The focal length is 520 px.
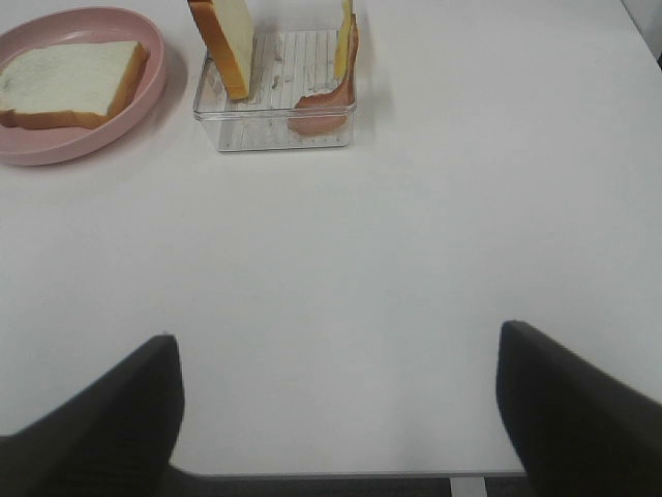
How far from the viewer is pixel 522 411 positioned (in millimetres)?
107

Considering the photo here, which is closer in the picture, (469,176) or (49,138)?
(469,176)

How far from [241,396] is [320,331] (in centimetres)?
6.5

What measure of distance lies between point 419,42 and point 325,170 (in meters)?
0.188

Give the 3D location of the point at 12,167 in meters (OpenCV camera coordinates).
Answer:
(-0.279, -0.055, 0.459)

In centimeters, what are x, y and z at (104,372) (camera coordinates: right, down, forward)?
(-14.9, 9.4, 34.5)

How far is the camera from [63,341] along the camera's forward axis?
1.181 feet

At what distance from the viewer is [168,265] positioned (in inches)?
15.33

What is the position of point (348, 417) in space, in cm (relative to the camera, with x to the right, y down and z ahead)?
(1.1, 11.5, 31.8)

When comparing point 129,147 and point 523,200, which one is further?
point 129,147

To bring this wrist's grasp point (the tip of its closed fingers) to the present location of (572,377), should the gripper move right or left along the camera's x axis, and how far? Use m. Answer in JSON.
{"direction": "right", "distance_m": 0.042}

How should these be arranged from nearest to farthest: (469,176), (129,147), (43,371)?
(43,371) < (469,176) < (129,147)

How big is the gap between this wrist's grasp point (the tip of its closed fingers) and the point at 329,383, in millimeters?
221

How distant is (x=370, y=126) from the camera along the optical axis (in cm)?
45.9

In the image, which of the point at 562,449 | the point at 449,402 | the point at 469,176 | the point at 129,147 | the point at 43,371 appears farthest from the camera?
the point at 129,147

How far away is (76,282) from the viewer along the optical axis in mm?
386

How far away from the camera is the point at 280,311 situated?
1.187ft

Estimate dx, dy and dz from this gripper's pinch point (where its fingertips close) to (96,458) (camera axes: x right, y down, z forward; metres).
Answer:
(-0.036, 0.004, -0.040)

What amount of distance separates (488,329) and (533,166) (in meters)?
0.152

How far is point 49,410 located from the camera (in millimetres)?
333

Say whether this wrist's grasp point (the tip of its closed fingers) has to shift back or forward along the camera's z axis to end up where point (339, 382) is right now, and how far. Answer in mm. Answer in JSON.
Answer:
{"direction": "forward", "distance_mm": 210}

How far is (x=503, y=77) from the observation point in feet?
1.588

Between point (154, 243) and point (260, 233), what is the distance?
82 mm

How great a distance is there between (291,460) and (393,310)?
11.6 centimetres

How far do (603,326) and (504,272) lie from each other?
2.73 inches

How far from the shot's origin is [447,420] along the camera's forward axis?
12.33 inches
